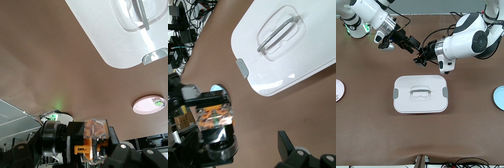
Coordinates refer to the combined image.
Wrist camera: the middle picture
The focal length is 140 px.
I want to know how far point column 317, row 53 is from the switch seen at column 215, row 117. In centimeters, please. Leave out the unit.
23.3
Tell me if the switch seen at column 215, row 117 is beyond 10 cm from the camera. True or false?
True
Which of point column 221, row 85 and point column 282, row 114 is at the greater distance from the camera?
point column 221, row 85
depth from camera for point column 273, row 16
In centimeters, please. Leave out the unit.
32.4
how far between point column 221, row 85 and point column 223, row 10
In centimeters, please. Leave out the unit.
39.4
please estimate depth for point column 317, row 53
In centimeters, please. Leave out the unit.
27.9
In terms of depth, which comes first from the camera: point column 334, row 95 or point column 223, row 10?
point column 334, row 95
